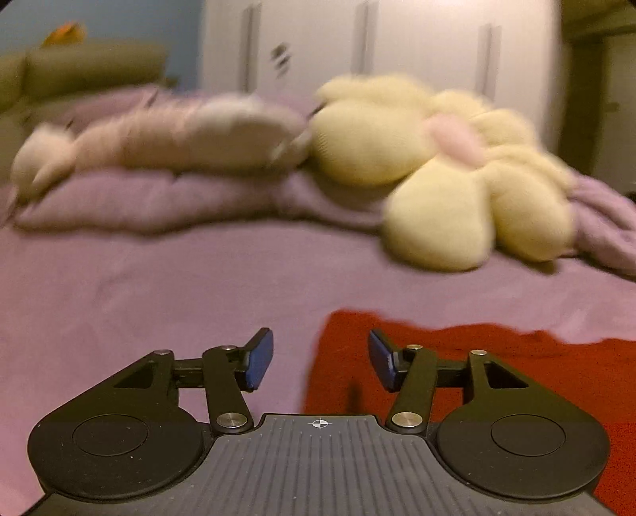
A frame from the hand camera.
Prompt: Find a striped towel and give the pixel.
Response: Not visible.

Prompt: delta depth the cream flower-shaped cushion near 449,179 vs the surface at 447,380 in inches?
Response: 12.3

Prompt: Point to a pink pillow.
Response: 179,135

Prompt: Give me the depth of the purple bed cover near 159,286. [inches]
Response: 12.0

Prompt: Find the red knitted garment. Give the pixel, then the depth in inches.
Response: 523,351, 8.1 inches

